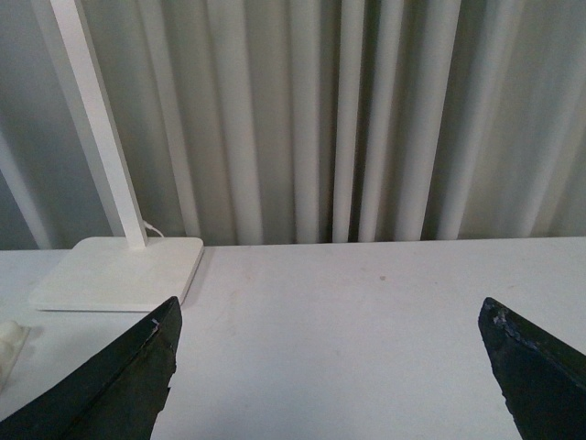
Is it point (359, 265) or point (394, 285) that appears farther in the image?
point (359, 265)

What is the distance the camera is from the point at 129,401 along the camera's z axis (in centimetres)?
7.4

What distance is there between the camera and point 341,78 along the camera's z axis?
518 millimetres

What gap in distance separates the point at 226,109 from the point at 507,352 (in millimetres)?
527

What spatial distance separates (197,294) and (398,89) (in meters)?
0.42

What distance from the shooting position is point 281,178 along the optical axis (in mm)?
631

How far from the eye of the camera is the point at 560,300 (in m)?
0.50

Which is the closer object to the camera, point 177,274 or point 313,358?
point 313,358

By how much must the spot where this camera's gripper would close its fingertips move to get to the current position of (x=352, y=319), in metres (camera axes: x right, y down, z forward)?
(0.070, 0.101, 0.374)

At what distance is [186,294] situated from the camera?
0.52 metres

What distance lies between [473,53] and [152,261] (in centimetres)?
55.8

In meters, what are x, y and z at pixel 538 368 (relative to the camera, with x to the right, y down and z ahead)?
(0.053, 0.031, 0.078)

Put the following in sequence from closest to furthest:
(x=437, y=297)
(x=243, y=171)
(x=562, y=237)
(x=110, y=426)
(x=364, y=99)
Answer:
(x=110, y=426) < (x=437, y=297) < (x=364, y=99) < (x=243, y=171) < (x=562, y=237)

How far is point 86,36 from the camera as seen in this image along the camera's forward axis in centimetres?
41.5

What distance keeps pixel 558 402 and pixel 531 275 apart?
0.57 m

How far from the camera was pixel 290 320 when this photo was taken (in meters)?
0.47

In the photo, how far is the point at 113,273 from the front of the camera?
1.752 feet

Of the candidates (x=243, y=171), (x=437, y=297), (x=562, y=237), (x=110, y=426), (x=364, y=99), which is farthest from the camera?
(x=562, y=237)

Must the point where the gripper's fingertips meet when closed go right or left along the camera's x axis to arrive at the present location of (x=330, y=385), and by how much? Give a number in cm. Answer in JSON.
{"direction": "right", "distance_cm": 3.2}

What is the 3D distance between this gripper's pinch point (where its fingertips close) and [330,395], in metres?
0.32

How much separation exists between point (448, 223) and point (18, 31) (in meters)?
0.72

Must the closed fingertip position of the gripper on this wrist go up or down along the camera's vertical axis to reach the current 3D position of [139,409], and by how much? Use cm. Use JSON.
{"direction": "down", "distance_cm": 1.8}

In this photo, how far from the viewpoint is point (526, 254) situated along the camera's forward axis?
23.53 inches

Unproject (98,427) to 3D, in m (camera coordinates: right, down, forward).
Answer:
(-0.035, 0.037, 0.065)

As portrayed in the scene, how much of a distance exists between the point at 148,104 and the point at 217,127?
110 mm

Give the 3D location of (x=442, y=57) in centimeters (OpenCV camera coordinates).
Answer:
(19.8, -22.1, 47.9)

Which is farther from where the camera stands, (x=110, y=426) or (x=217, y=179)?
(x=217, y=179)
